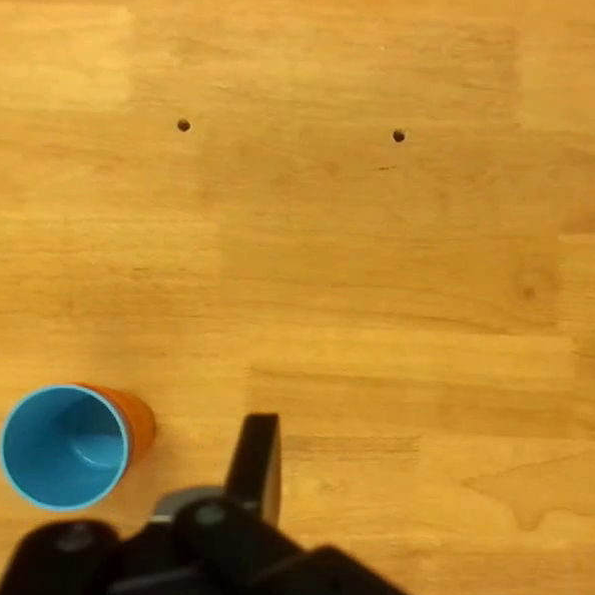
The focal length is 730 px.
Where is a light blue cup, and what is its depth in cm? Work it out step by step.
Location: (58, 453)
Edges: (23, 495), (114, 390)
Apparent size = √((114 - 23)² + (495 - 390)²) = 139 px
Real size ≈ 9.4 cm
Distance = focal length × real size / apparent size = 730 × 9.4 / 139 = 49.4 cm
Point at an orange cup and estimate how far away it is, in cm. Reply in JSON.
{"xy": [141, 421], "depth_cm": 52.0}
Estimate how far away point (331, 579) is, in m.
0.09
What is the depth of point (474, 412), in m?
0.55
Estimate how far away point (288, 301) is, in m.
0.55
